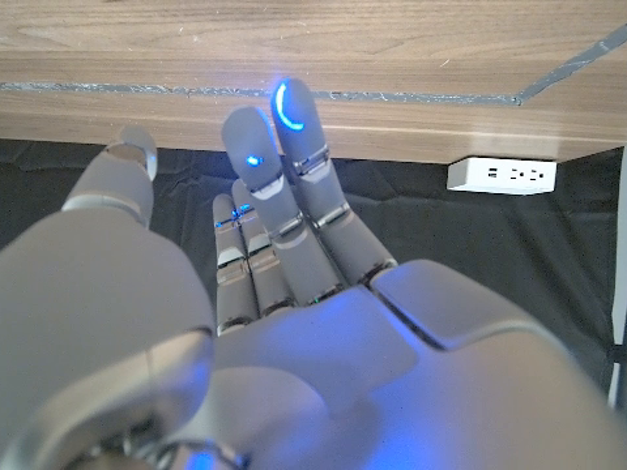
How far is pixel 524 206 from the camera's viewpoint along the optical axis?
59.1 cm

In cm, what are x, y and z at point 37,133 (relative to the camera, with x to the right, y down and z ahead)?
(-56.3, -19.1, 52.4)

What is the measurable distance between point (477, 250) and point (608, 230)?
182mm

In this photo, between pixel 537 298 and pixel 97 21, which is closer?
pixel 97 21

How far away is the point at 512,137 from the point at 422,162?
0.176 meters

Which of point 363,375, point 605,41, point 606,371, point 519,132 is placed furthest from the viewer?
point 606,371

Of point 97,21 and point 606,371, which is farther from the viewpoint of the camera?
point 606,371

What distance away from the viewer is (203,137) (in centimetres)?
49.6

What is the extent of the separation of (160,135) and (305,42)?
1.227 feet

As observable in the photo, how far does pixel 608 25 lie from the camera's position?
0.743 ft

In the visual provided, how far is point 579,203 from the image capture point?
0.570m

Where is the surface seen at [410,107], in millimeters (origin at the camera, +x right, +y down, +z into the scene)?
(107, -133, 356)

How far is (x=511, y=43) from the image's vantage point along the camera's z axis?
0.244 m

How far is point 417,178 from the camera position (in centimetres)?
60.4

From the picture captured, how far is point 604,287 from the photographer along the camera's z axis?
0.551 metres

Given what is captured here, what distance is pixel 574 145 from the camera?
465 mm

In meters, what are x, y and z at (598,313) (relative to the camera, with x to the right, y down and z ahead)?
(0.459, 0.120, 0.550)

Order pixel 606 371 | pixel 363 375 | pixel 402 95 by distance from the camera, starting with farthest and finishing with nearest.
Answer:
pixel 606 371
pixel 402 95
pixel 363 375

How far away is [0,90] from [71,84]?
0.420 feet

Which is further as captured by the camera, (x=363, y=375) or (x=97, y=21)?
(x=97, y=21)

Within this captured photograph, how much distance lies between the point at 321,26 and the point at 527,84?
0.669ft

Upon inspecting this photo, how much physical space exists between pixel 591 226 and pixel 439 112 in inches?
15.24

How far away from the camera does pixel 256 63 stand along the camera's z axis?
0.883 feet
